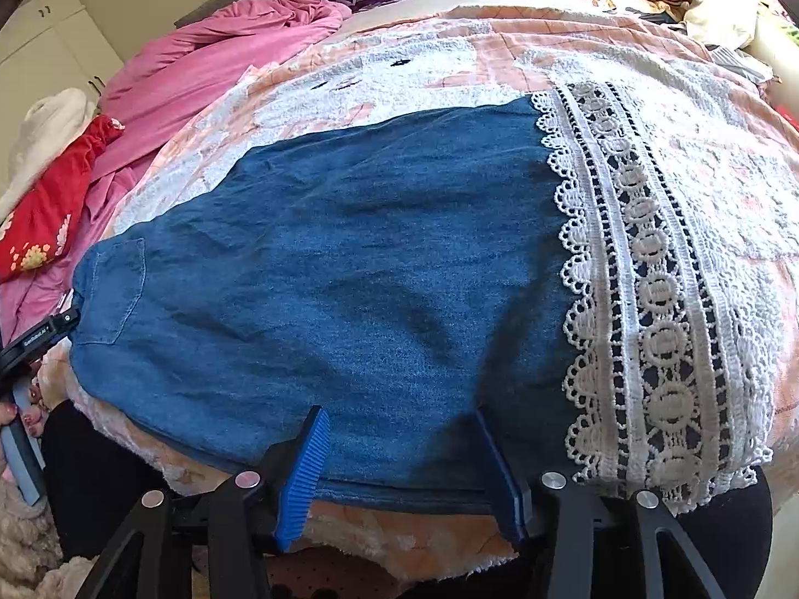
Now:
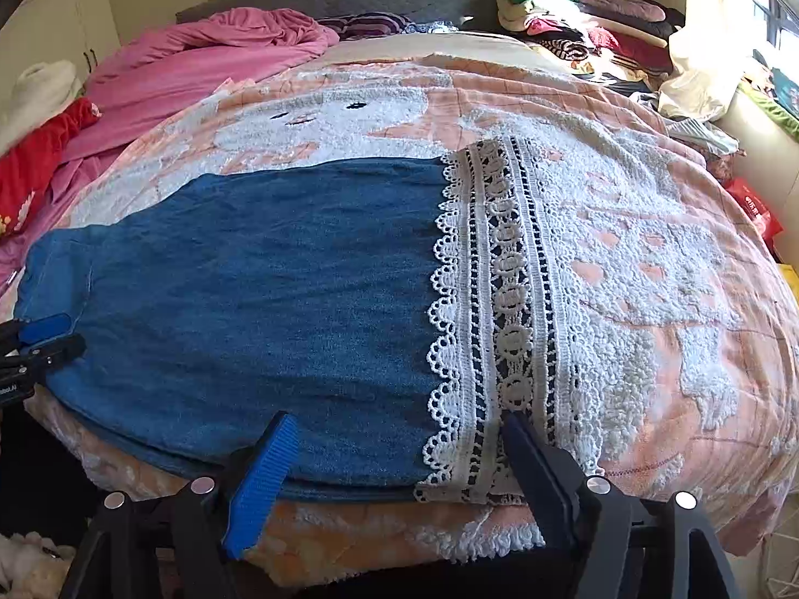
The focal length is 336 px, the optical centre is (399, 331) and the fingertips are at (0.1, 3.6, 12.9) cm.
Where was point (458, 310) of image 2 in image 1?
[594, 267]
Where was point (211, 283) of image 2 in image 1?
[290, 264]
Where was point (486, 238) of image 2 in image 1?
[610, 182]
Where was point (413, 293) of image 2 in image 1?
[542, 256]
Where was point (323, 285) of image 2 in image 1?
[430, 250]
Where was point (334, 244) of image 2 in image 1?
[429, 196]
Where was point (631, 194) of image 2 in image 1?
[706, 125]
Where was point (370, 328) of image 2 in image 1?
[500, 305]
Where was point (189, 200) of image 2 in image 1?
[243, 182]
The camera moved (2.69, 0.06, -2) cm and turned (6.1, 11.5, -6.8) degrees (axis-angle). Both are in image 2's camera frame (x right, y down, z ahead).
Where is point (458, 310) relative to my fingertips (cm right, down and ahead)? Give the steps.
In image 1: (594, 267)
Lens distortion: too large to triangulate
Estimated depth: about 13.9 cm
Right of the camera = (x - centre x) * depth / focal length = (458 - 399) * 13.9 / 336 = 2.4 cm
Down from the camera = (y - centre y) * depth / focal length = (310 - 331) * 13.9 / 336 = -0.9 cm
Offset = (right, down, depth) - fingertips = (2.4, -0.9, 13.9) - (0.1, 3.6, 12.9) = (2.3, -4.5, 1.0) cm
Would the fingertips close on that exact spot? no
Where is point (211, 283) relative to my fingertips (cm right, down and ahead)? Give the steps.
In image 1: (290, 264)
Lens distortion: too large to triangulate
Estimated depth: about 17.1 cm
Right of the camera: about -10.9 cm
Down from the camera: about -2.8 cm
Offset = (right, down, depth) - fingertips = (-10.9, -2.8, 17.1) - (0.1, 3.6, 12.9) = (-11.0, -6.4, 4.2) cm
Would the fingertips close on that exact spot? no
